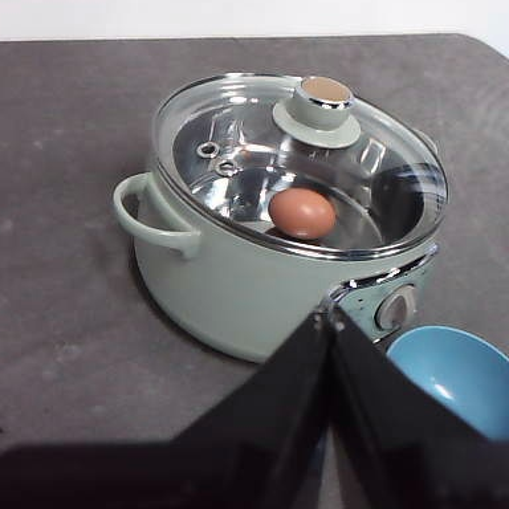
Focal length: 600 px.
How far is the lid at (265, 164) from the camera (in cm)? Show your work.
Physical size ≈ 24.0 cm
Opposite edges: (156, 159), (443, 174)
Apparent size = √((443 - 156)² + (174 - 159)²) = 287 px
Distance from the camera = focal length × physical size / apparent size = 600 × 24.0 / 287 = 50.2 cm
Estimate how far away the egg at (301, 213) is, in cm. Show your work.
Physical size ≈ 5.8 cm
Opposite edges: (269, 213), (334, 213)
Apparent size = 334 - 269 = 65 px
Distance from the camera = focal length × physical size / apparent size = 600 × 5.8 / 65 = 53.5 cm
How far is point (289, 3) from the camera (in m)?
0.955
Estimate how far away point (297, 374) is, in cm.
9.9
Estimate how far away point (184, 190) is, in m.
0.405
